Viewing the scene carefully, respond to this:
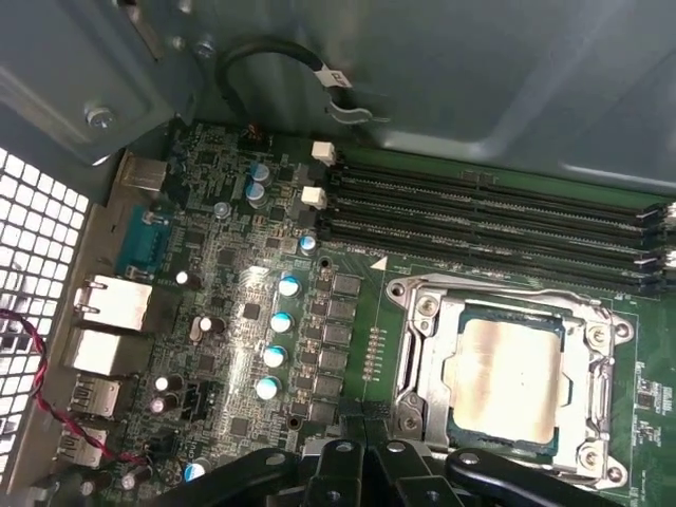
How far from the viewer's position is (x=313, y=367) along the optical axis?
17.4 centimetres

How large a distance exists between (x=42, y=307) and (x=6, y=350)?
0.017 metres

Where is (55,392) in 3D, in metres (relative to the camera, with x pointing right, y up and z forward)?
(-0.102, -0.048, 0.149)

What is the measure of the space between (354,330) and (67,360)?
10.9 centimetres

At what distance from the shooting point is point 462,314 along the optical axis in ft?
0.568

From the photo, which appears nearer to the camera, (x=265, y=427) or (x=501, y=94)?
(x=501, y=94)

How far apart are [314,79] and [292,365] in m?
0.114

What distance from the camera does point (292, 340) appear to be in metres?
0.177

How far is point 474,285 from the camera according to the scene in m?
0.176

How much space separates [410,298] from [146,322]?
0.104 metres

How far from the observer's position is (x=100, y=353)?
0.150 metres

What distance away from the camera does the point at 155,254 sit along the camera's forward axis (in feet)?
0.600

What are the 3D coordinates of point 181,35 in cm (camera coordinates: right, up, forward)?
(-5.2, 7.3, 13.6)

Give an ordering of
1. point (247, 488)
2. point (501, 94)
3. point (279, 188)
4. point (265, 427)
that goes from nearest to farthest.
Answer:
point (247, 488), point (501, 94), point (265, 427), point (279, 188)

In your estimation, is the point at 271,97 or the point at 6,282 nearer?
the point at 6,282

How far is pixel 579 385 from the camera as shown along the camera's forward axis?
0.164 meters

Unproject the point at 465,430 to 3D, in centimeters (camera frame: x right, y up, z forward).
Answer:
(5.0, -6.7, 16.3)

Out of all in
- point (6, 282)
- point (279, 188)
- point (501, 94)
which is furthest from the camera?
point (279, 188)

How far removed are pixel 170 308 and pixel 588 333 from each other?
0.173 meters

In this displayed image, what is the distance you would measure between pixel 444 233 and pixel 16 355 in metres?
0.163

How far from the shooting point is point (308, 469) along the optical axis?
109 mm

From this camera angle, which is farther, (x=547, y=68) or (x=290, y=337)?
(x=290, y=337)

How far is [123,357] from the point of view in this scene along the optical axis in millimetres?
155
